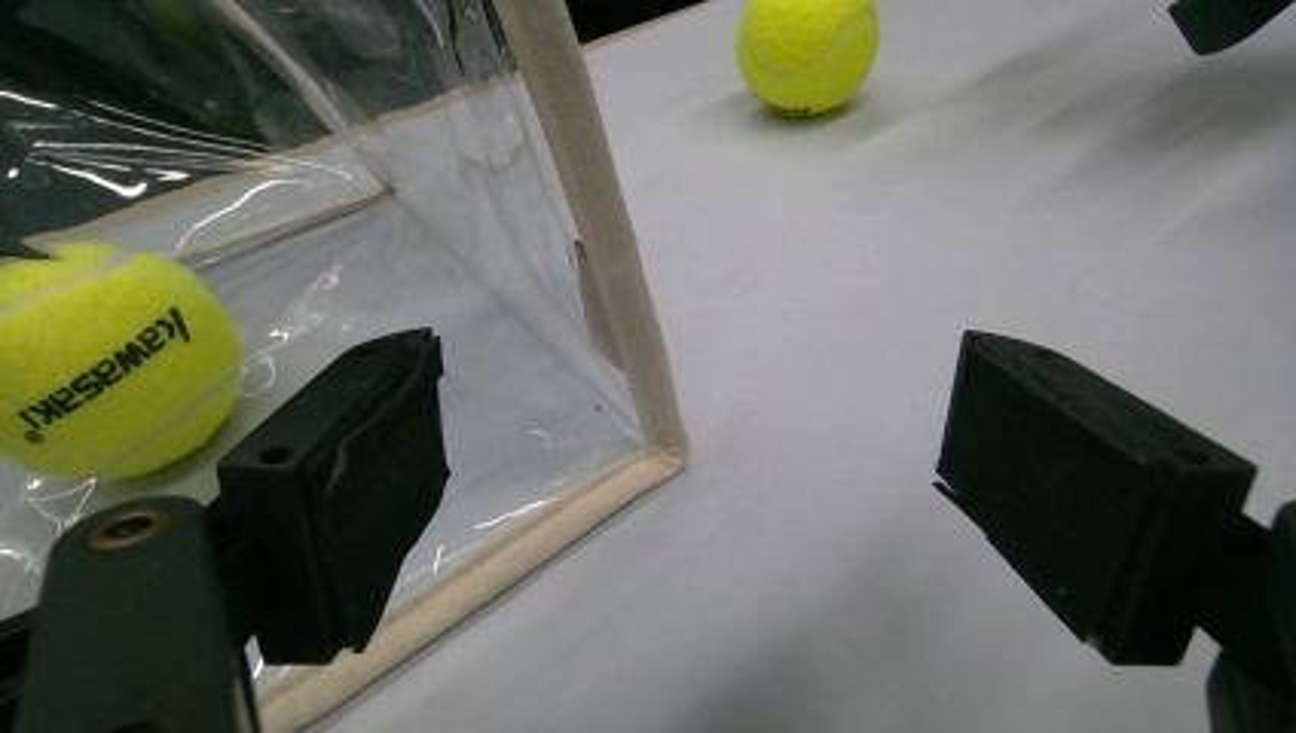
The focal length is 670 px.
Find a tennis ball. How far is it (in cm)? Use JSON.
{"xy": [120, 334], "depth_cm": 17.1}
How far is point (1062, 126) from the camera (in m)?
0.291
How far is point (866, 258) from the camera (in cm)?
23.7
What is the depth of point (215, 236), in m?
0.320
